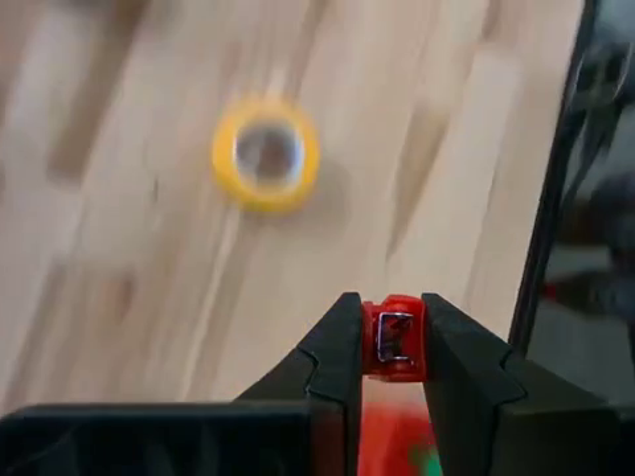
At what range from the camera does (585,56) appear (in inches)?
14.18

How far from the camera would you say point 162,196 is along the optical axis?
10.20 inches

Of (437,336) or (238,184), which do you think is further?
(238,184)

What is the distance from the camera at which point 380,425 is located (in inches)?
11.34

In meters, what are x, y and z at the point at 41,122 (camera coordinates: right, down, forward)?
(-0.149, -0.063, 0.241)

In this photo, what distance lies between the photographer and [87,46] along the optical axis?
9.76 inches

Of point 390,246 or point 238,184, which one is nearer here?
point 238,184

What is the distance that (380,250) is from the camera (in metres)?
0.30

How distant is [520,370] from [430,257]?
0.26 m

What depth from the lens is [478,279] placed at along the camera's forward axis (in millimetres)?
330

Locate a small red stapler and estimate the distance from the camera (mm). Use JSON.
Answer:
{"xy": [392, 339], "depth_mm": 92}

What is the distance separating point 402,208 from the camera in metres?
0.31

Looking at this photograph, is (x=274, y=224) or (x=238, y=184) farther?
(x=274, y=224)

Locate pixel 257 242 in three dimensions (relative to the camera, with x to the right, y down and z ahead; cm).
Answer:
(-3.8, 0.3, 27.6)

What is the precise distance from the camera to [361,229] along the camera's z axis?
11.77 inches

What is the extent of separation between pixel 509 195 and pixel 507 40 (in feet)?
0.42

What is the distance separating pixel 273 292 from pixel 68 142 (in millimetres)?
144

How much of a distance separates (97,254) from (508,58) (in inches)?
13.20
